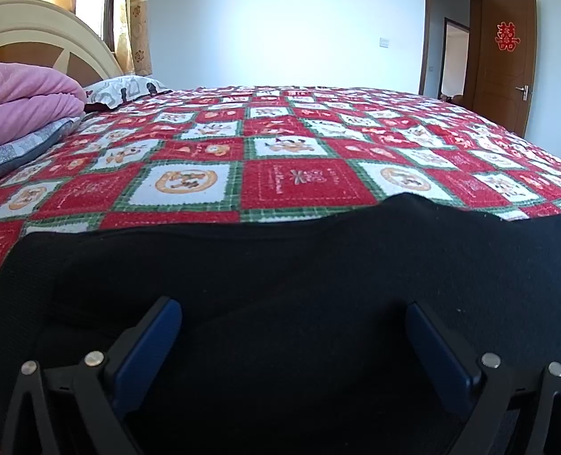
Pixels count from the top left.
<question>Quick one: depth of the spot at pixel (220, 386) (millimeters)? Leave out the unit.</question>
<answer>80</answer>
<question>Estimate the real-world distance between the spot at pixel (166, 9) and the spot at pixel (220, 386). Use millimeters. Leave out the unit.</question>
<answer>2602</answer>
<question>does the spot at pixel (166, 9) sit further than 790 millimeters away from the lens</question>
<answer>Yep</answer>
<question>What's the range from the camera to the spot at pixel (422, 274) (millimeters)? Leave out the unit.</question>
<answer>115</answer>
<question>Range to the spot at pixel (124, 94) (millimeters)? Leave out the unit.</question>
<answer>816</answer>
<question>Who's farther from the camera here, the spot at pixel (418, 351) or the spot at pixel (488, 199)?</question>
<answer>spot at pixel (488, 199)</answer>
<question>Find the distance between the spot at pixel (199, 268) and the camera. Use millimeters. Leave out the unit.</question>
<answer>115</answer>
